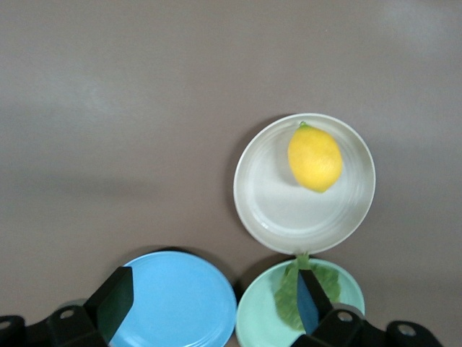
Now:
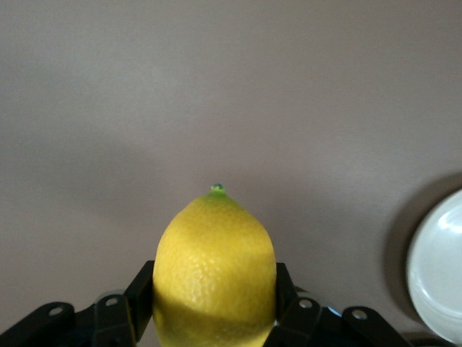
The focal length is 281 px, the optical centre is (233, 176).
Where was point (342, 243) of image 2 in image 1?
[190, 203]
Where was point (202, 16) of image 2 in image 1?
[13, 63]
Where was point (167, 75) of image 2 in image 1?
[5, 116]
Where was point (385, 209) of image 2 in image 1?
[214, 167]
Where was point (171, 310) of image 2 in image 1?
moved
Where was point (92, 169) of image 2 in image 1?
out of view
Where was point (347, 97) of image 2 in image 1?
[150, 90]
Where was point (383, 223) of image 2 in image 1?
[216, 178]
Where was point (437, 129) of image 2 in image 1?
[231, 93]
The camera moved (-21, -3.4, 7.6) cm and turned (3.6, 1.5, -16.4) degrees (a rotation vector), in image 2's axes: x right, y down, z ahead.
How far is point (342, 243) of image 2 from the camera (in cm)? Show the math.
Match in image 1: (190, 203)
Lens distortion: small
Corrected for the turn = (190, 203) rotated by (-3.6, -1.5, 16.4) degrees = (174, 206)
Parallax in x = 174 − 342 = -168 px
Pixels from centre = 174 − 233 = -59 px
Depth = (focal length × move right − pixels from centre × move ahead) / parallax = (281 × (-21) − (-59) × 7.6) / (-168) = (-5901 − (-448.4)) / (-168) = -5452.6 / (-168) = 32.5 cm
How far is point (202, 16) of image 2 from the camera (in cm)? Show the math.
Match in image 1: (13, 63)
Lens distortion: small
Corrected for the turn = (13, 63) rotated by (-3.6, -1.5, 16.4) degrees = (46, 24)
Parallax in x = 46 − 202 = -156 px
Pixels from centre = 46 − 233 = -187 px
Depth = (focal length × move right − pixels from centre × move ahead) / parallax = (281 × (-21) − (-187) × 7.6) / (-156) = (-5901 − (-1421.2)) / (-156) = -4479.8 / (-156) = 28.7 cm
